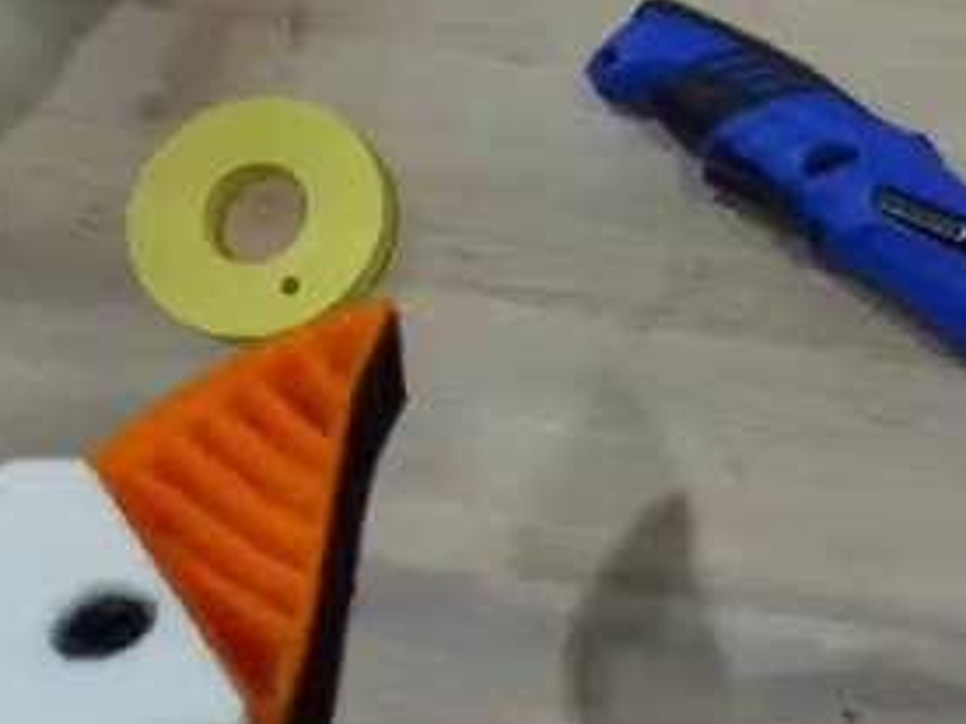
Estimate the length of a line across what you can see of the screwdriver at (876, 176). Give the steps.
Physical span ≈ 5.4 cm
Opposite edges: (816, 260), (910, 130)
Apparent span = √((910 − 816)² + (260 − 130)²) = 160 px
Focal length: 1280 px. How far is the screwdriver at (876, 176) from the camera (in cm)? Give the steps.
Distance from the camera = focal length × physical span ÷ apparent span = 1280 × 5.4 ÷ 160 = 43.2 cm
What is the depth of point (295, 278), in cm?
44.2
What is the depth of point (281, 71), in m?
0.478
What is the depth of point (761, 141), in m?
0.427
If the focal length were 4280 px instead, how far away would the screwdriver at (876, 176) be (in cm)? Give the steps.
Distance from the camera = focal length × physical span ÷ apparent span = 4280 × 5.4 ÷ 160 = 144.4 cm
